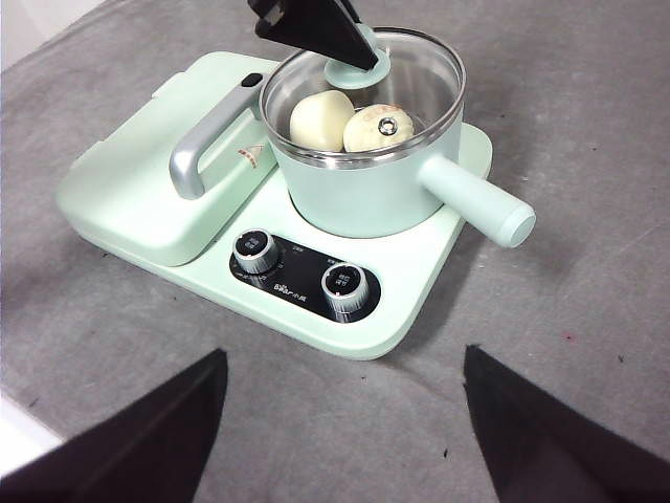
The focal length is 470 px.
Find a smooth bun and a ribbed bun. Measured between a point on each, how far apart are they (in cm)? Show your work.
Smooth bun: at (319, 118), depth ≈ 38.0 cm
Ribbed bun: at (374, 130), depth ≈ 34.5 cm
Offset across the image ≈ 4.5 cm
Depth offset = 38.0 − 34.5 = 3.5 cm
Total distance = √(offset across the image² + depth offset²) = √(4.5² + 3.5²) = 5.7 cm
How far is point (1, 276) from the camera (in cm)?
49.9
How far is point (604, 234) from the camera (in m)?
0.42
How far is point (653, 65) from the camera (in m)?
0.54
